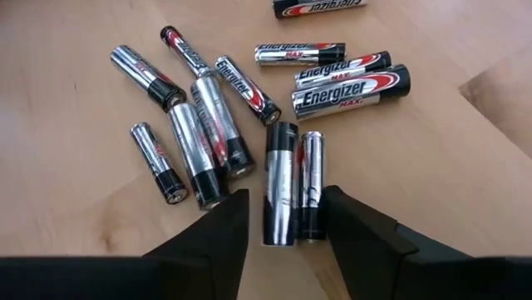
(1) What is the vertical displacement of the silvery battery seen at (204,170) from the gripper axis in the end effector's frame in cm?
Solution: up by 1.0
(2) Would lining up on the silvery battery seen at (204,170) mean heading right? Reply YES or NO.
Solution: NO
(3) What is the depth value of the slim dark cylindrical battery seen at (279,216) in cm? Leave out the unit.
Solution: 10.1
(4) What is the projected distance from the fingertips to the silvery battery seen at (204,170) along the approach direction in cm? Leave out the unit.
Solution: 0.6
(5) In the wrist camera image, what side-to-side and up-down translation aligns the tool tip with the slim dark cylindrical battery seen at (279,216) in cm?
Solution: left by 0.6, down by 0.1
